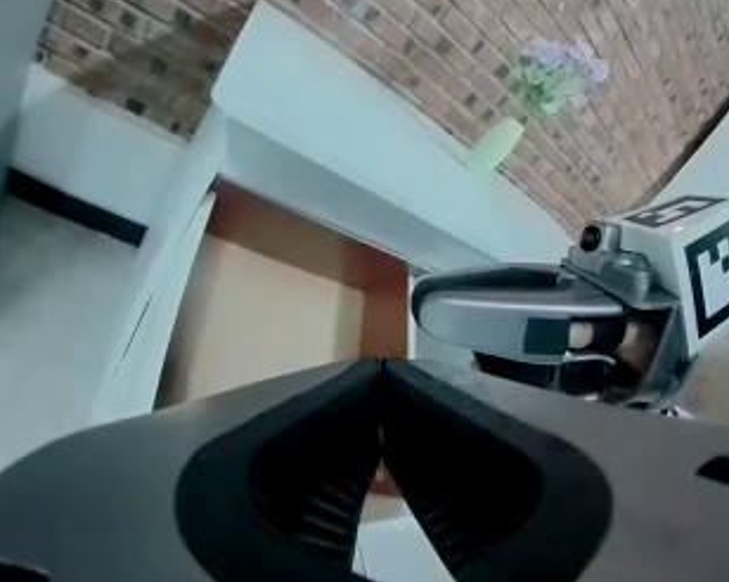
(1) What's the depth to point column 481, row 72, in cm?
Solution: 84.0 centimeters.
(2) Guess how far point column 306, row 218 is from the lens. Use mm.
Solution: 384 millimeters.
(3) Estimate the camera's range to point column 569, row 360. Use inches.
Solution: 7.1 inches.
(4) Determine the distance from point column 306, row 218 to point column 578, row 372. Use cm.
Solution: 29.8 centimeters.
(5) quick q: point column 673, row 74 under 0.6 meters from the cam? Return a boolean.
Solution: False
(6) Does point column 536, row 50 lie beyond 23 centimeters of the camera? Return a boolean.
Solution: True
